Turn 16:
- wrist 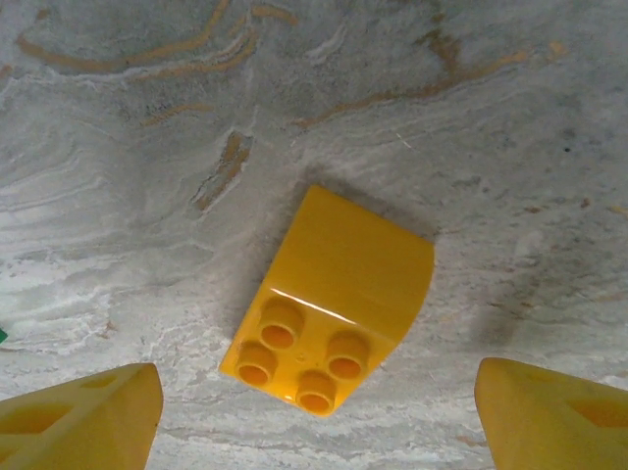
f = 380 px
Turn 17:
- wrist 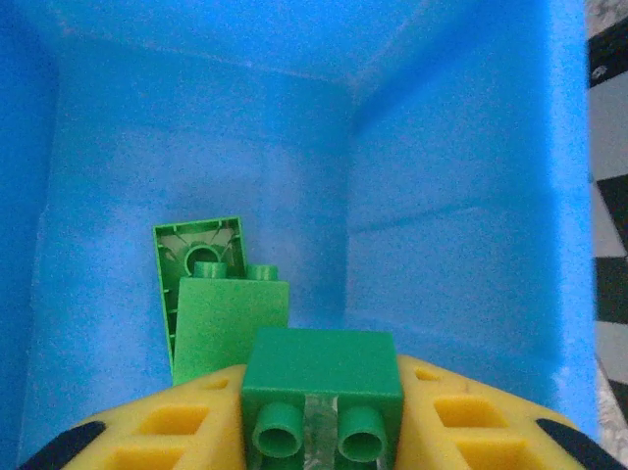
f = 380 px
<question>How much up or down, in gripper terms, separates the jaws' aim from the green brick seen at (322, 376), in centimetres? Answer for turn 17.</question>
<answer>Up 1.4 cm.</answer>
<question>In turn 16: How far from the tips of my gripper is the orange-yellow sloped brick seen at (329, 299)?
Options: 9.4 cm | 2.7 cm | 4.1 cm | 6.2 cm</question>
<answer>2.7 cm</answer>
